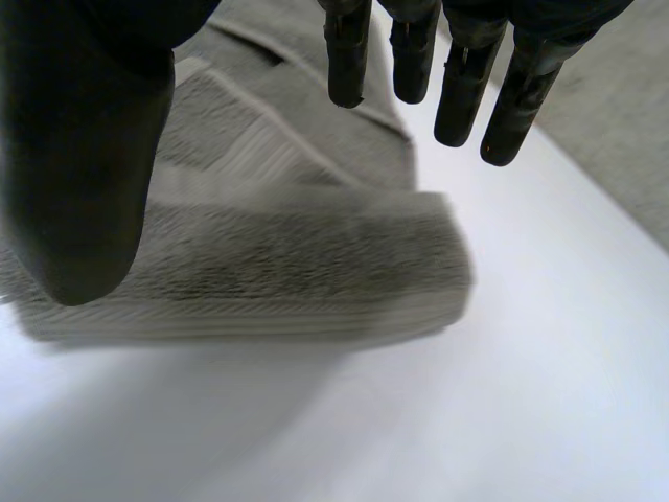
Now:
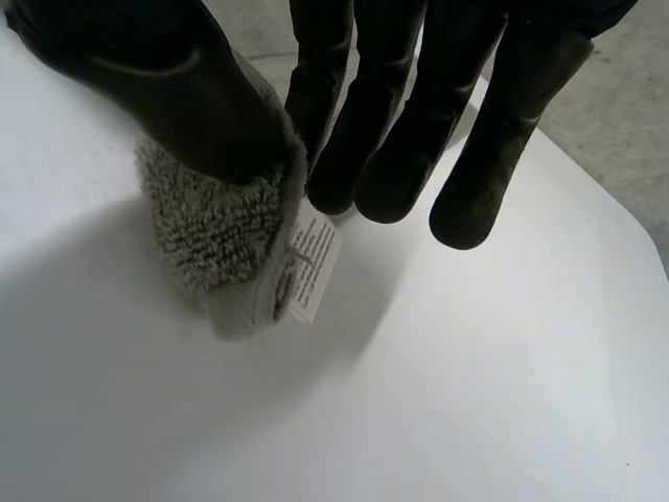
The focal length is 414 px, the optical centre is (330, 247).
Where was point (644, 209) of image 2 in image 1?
out of view
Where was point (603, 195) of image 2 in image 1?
out of view
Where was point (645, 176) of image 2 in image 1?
out of view
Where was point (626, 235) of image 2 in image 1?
out of view
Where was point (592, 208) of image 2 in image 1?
out of view
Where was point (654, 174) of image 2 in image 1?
out of view
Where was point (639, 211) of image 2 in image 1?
out of view
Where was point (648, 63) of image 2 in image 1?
out of view
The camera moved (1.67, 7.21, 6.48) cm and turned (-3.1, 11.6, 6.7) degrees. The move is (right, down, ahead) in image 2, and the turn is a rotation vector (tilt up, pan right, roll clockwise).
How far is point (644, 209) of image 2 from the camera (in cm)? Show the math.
Match in image 1: out of view, so can't triangulate
Depth by eye ≈ 57.5 cm
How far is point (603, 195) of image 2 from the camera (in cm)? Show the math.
Match in image 1: out of view, so can't triangulate
Depth by eye ≈ 55.7 cm
